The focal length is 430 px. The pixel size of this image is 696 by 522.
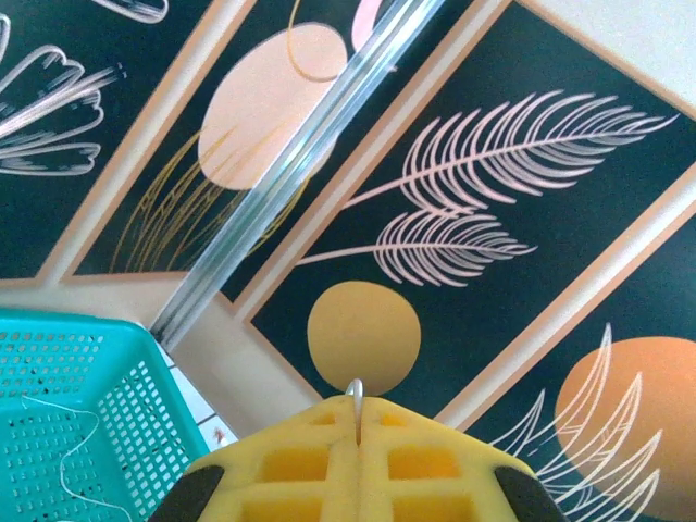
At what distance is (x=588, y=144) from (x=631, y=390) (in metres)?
0.319

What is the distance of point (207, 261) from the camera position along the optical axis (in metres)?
0.698

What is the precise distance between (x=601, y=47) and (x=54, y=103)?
0.608m

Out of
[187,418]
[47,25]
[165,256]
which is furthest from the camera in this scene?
[165,256]

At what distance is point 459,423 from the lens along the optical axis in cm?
61.0

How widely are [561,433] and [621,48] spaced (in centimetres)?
49.9

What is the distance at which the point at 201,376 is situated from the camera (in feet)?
2.333

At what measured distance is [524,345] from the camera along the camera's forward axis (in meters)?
0.579

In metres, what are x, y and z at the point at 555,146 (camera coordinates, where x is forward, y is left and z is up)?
(0.559, -0.274, 0.153)

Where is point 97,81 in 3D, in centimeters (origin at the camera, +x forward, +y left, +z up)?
(35.4, 20.7, 15.2)

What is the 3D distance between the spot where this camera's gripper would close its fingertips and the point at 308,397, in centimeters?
61.8

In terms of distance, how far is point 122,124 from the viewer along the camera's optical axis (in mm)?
403

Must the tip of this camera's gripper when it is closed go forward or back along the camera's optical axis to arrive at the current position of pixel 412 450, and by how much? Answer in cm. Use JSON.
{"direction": "back", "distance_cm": 2.2}

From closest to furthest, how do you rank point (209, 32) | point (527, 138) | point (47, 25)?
point (47, 25), point (209, 32), point (527, 138)

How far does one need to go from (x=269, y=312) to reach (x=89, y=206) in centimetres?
32.4

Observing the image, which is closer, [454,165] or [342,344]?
[454,165]

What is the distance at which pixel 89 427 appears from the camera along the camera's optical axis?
1.585ft

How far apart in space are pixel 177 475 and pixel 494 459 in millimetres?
455

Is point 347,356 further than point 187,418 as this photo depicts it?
Yes

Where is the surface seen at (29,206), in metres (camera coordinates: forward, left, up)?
(0.391, 0.291, 0.053)

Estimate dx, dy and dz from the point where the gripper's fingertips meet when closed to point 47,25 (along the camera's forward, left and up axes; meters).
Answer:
(0.206, 0.211, 0.201)

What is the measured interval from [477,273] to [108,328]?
47.1 centimetres

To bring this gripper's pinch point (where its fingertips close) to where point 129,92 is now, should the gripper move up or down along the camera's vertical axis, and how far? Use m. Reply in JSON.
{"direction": "up", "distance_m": 0.188}

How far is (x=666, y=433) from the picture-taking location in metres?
0.529

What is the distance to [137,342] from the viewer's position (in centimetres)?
50.7

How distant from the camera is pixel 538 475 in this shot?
57.8 centimetres
